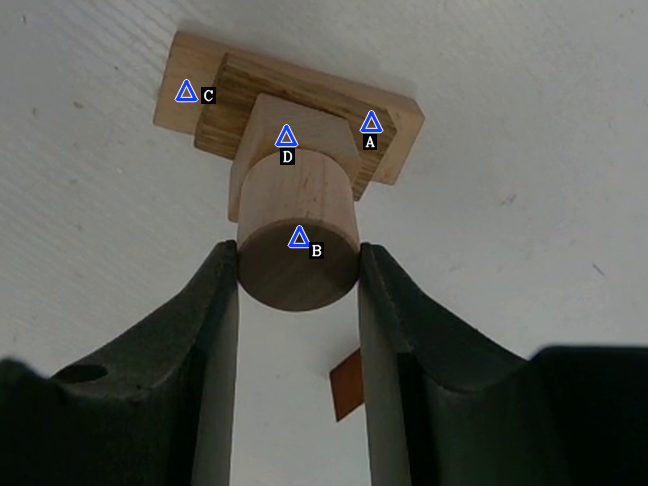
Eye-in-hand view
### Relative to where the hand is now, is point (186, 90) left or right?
Left, that's it.

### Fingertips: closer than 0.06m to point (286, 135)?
Yes

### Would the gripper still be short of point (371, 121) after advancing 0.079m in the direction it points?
No

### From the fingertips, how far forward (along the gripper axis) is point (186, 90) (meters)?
I'd say 0.065m.

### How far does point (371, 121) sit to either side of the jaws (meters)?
Roughly 0.021m to the right.

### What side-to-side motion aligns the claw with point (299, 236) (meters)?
0.001m to the left, more or less.

